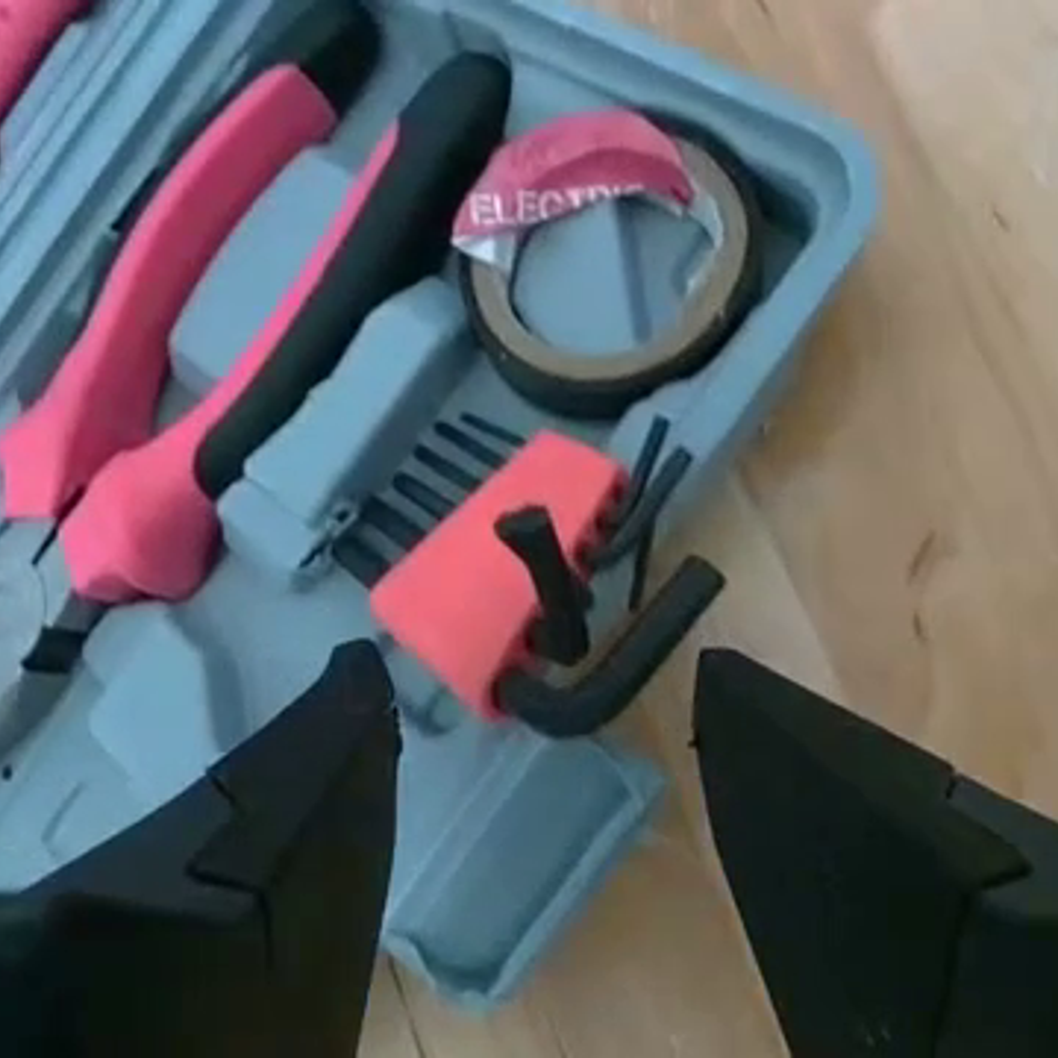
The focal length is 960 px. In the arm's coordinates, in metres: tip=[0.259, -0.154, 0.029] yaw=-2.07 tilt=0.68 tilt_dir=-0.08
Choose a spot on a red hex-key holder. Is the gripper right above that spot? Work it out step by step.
Red hex-key holder: at (509, 574)
Spot straight below the gripper: (613, 726)
Offset right in the image ~ -0.009 m
Offset up in the image ~ 0.019 m
Image right, in the arm's axes = (cos(yaw), sin(yaw)) = (cos(-2.07), sin(-2.07)) = (-0.479, -0.878)
Image up, in the arm's axes = (-sin(yaw), cos(yaw)) = (0.878, -0.479)
Move = offset right * image right + offset up * image up = -0.009 * (-0.479, -0.878) + 0.019 * (0.878, -0.479) = (0.021, -0.001) m
New position = tip + move = (0.259, -0.154) + (0.021, -0.001) = (0.280, -0.155) m
Distance to move = sqrt(0.021**2 + (-0.001)**2) = 0.021 m
Lined up (within 0.02 m)? 0.021 >= 0.02, so no
